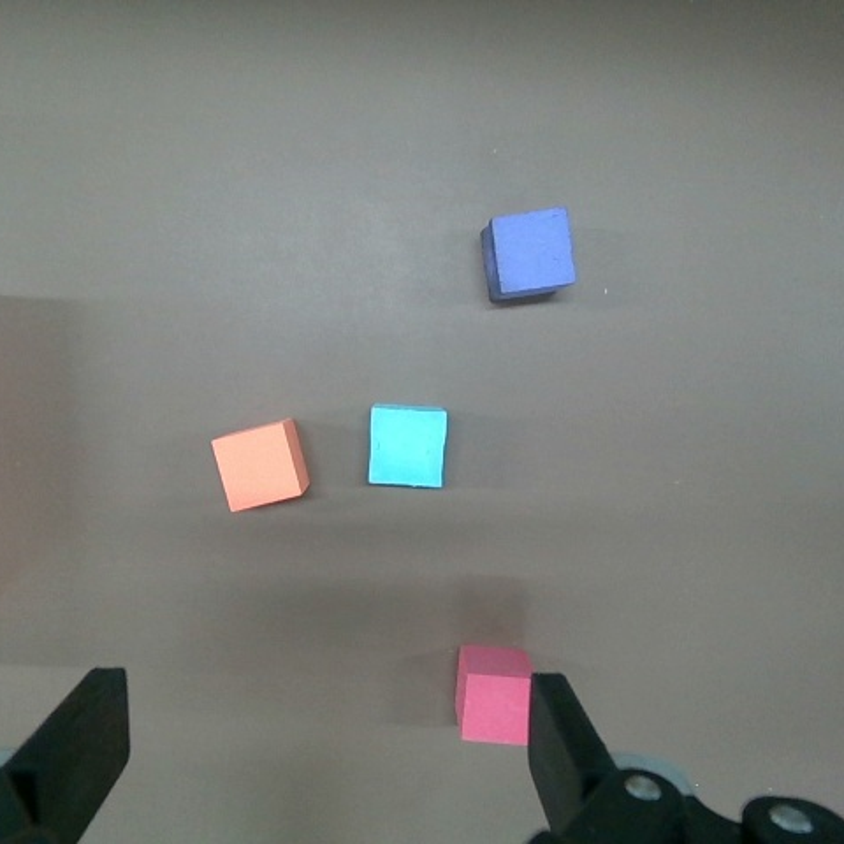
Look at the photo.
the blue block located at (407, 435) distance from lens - 53.9 cm.
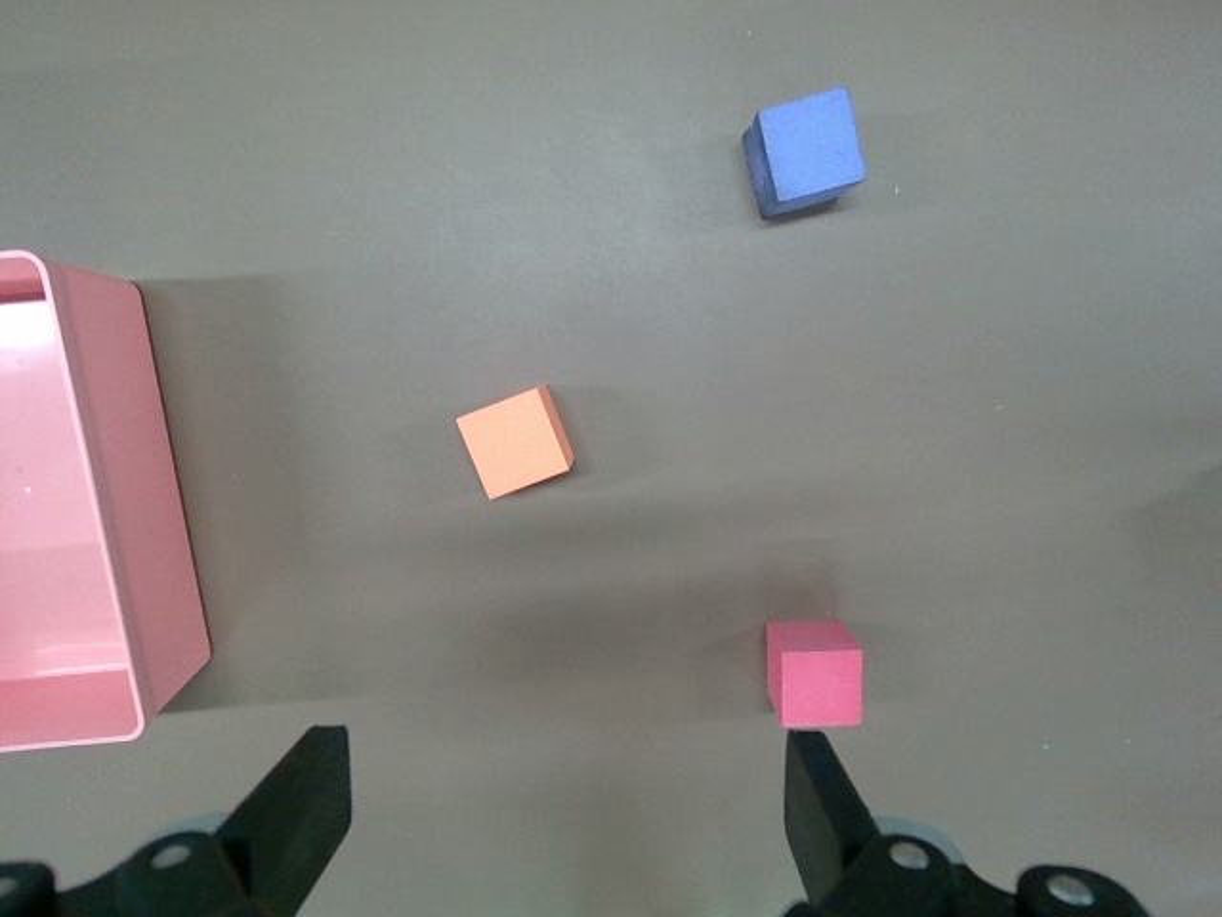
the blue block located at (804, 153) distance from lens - 47.2 cm.
